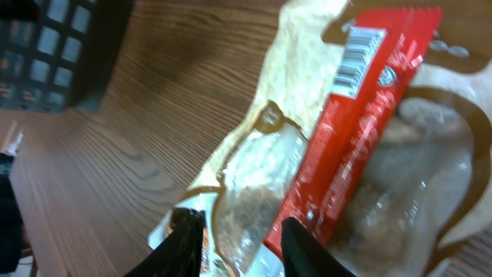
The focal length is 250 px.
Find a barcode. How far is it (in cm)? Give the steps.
Pixel: (366, 38)
Endpoints: (339, 94), (369, 28)
Size in the image = √((369 - 339)² + (94 - 28)²) = 72 px
Actual size ≈ 3.2 cm
Depth = focal length · actual size / size in the image = 250 · 3.2 / 72 = 11.1 cm
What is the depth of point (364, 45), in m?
0.11
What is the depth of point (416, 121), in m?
0.10
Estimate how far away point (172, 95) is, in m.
0.25
